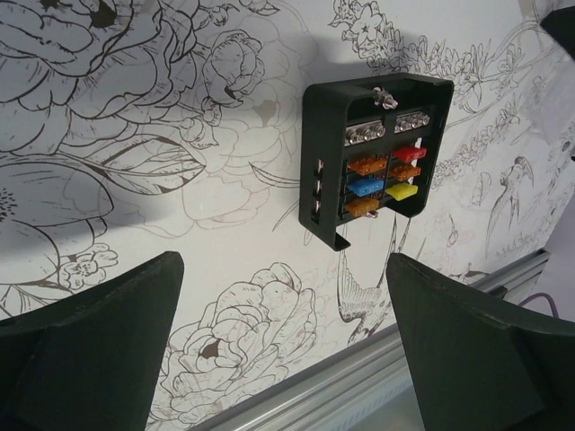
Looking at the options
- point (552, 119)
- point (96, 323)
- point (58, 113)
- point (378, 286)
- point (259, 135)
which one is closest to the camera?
point (96, 323)

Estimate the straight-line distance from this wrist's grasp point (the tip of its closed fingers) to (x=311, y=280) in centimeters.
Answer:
11.6

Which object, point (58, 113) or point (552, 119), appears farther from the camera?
point (552, 119)

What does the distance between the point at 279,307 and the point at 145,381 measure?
0.479 ft

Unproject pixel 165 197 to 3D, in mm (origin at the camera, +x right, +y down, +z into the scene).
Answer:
(-57, -9, 163)

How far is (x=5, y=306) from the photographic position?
0.14m

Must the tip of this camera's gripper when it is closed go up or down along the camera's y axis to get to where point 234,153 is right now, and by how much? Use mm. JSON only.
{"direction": "up", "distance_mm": 49}

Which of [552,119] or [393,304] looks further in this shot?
[552,119]

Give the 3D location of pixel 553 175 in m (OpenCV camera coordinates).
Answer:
(0.376, -0.058, 0.492)

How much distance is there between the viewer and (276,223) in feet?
0.69

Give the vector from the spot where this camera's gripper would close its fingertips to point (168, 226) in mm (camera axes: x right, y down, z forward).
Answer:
(-52, -13, 20)

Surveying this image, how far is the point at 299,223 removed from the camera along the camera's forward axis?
8.75 inches

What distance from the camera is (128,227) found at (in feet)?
0.52

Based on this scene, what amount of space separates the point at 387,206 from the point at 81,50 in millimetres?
193

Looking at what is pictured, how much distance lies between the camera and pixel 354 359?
1.204 feet

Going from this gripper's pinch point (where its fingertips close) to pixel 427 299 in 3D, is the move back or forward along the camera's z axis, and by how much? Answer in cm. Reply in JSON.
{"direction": "back", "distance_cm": 4.2}

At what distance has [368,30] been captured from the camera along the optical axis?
188mm

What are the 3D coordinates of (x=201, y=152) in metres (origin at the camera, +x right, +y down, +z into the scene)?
(-0.040, -0.030, 0.163)

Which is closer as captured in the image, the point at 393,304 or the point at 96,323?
the point at 96,323

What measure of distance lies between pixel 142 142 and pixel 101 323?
0.08 meters

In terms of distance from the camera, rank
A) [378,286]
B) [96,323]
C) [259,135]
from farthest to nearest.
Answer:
[378,286] → [259,135] → [96,323]

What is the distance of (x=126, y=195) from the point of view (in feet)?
0.50

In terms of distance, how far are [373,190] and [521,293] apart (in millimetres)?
687

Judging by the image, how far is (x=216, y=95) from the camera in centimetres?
15.5

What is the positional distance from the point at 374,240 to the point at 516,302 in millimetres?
609

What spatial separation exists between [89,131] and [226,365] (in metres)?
0.18

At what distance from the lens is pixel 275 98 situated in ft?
0.57
